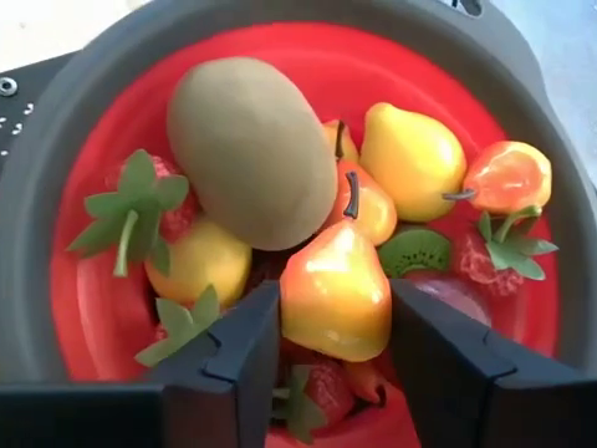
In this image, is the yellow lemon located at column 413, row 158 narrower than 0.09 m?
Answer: yes
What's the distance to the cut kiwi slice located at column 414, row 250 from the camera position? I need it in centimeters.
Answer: 16.4 cm
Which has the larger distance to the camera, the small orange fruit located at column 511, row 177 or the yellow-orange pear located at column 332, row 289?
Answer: the small orange fruit
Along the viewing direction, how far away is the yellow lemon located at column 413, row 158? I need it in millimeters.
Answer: 154 mm
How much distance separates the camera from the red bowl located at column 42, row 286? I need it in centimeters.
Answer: 10.9 cm
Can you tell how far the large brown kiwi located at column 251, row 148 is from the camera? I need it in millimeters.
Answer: 122 mm
